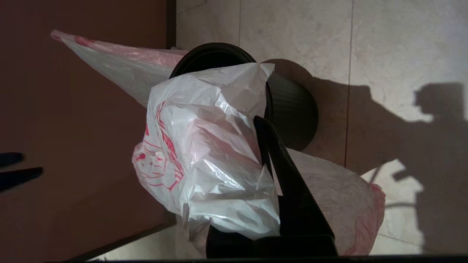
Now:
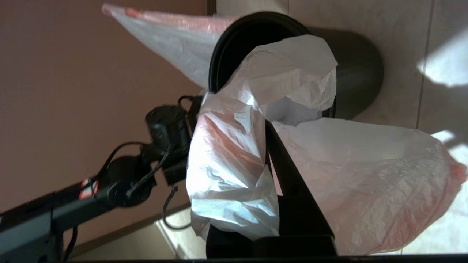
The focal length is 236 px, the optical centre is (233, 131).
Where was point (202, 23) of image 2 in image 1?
[153, 56]
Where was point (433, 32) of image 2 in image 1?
[352, 76]
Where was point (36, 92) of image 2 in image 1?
out of view
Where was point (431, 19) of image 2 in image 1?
[350, 66]
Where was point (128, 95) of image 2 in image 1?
[75, 120]
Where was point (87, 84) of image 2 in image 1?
[27, 107]
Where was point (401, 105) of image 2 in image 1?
[332, 137]
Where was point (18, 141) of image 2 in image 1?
out of view
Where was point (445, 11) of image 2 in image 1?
[359, 61]
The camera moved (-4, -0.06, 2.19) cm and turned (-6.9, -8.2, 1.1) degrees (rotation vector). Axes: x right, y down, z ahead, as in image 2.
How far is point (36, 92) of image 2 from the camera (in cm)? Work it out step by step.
Match in image 1: out of view, so can't triangulate
Depth ≈ 52.4 cm
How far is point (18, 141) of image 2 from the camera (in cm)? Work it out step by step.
Match in image 1: out of view, so can't triangulate
Depth ≈ 51.6 cm
